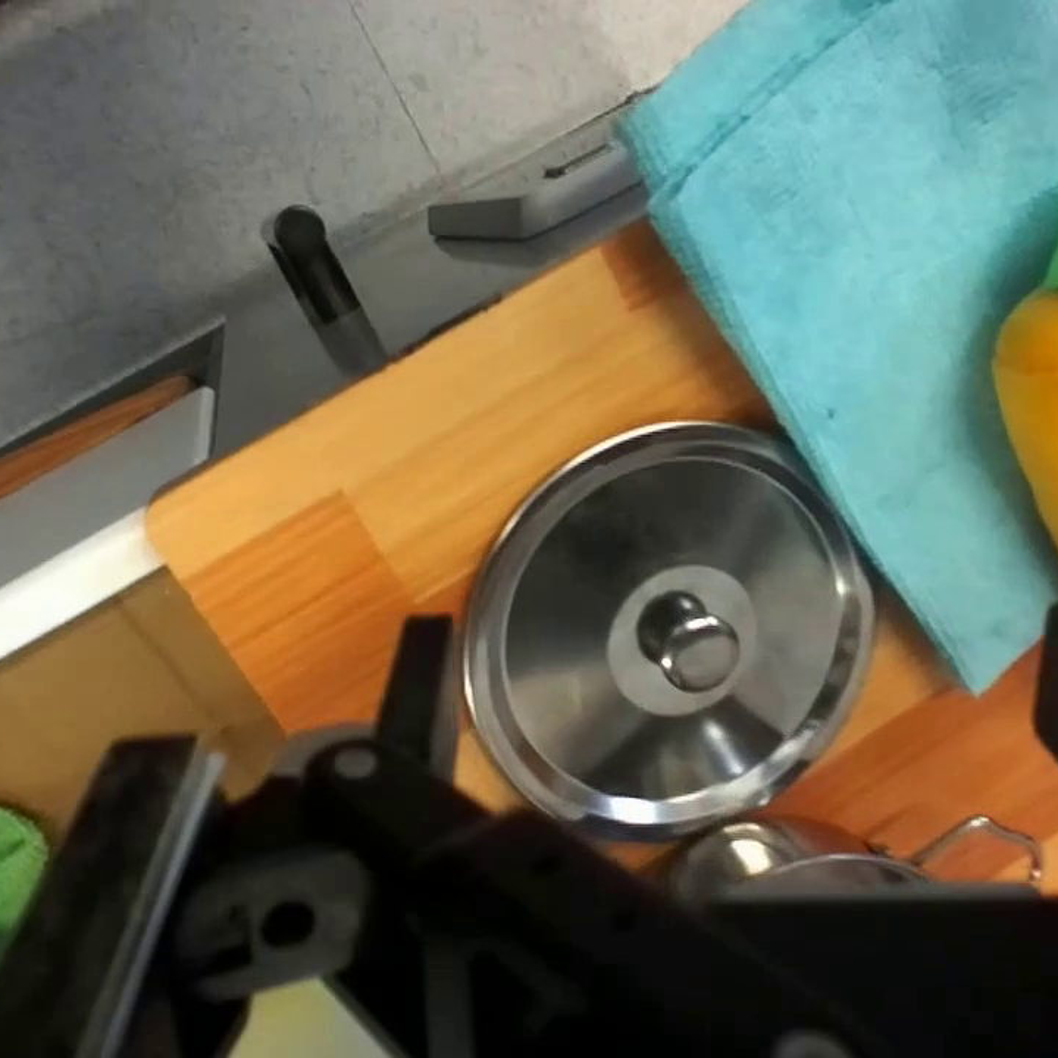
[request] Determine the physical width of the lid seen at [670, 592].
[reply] Roughly 0.093 m
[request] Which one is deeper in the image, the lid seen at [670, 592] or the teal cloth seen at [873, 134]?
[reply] The lid
